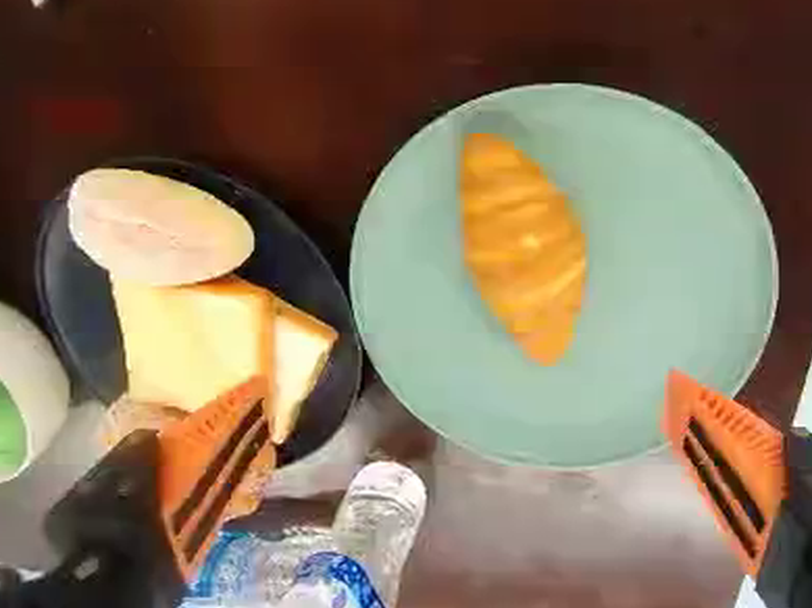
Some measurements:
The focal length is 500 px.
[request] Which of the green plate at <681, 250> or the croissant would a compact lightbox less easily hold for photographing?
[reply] The green plate.
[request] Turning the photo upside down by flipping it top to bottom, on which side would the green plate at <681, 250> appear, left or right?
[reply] Right.
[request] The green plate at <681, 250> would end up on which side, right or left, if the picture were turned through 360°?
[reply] Right.
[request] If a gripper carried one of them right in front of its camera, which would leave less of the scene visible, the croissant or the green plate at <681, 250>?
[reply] The green plate.
